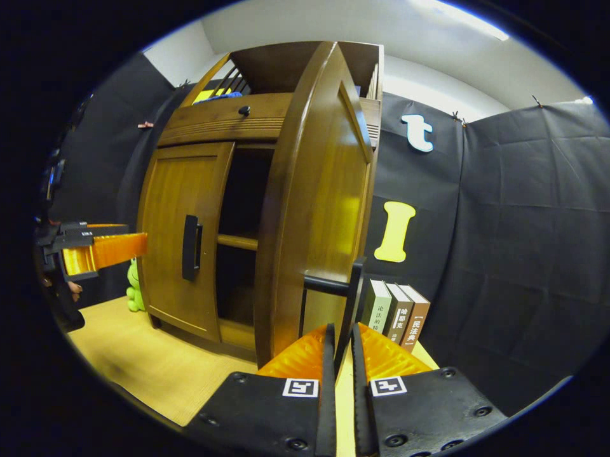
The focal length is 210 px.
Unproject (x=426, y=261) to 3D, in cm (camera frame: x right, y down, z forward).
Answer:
(61.6, 19.2, 90.0)

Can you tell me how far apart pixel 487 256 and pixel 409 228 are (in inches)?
16.68

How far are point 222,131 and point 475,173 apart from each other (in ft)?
3.739

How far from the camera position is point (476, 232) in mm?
723

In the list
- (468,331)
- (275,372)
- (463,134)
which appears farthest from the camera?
(463,134)

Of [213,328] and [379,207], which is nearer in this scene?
[213,328]

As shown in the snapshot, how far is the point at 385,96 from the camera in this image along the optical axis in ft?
3.000

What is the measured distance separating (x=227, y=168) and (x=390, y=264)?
2.811 ft

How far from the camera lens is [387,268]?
3.022ft

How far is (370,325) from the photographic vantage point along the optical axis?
17.93 inches

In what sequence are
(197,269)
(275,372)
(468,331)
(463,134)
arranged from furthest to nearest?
(463,134) > (468,331) > (197,269) > (275,372)

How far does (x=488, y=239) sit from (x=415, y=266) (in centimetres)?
41.4

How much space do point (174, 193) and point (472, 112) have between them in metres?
1.814

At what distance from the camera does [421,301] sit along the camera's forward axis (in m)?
0.397

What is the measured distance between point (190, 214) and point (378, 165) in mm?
842

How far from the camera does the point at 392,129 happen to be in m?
0.892

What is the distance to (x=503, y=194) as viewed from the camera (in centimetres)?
57.7

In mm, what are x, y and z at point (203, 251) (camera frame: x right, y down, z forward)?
(-220, 52, 398)

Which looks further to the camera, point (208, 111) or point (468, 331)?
point (468, 331)

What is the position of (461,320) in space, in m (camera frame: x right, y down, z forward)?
(0.742, 0.516, 0.678)

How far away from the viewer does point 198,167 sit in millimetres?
395

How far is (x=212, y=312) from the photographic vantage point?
0.403 metres
